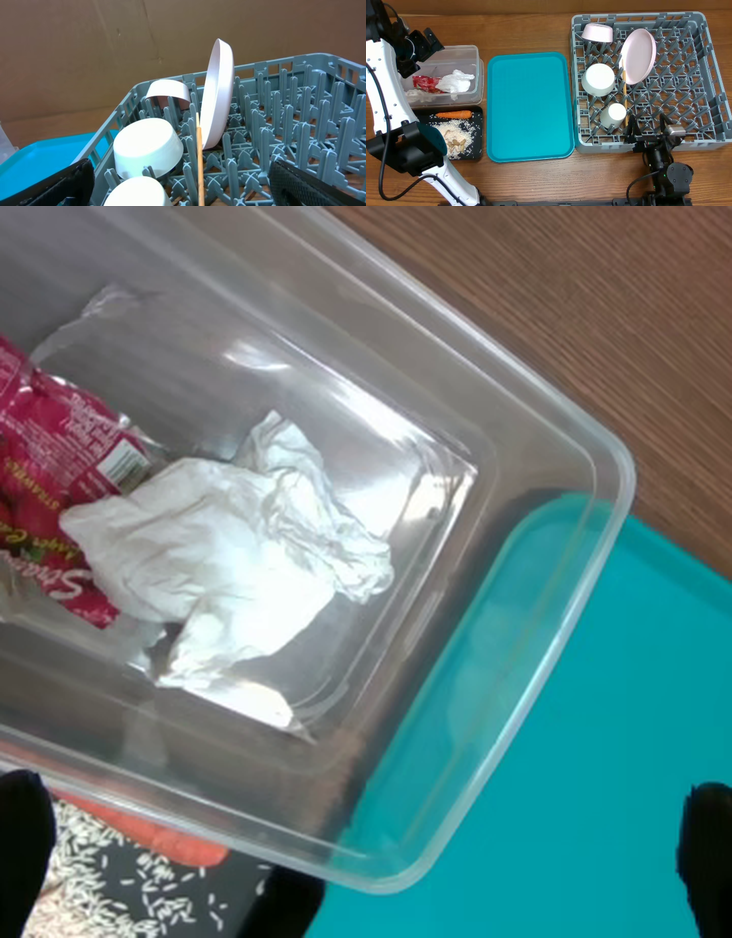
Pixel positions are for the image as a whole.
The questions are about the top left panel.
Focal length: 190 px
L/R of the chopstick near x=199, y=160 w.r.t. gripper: right
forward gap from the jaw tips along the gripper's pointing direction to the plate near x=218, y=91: 5.5 inches
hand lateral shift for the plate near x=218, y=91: 1.7 inches to the right
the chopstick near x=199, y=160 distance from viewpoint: 10.6 inches
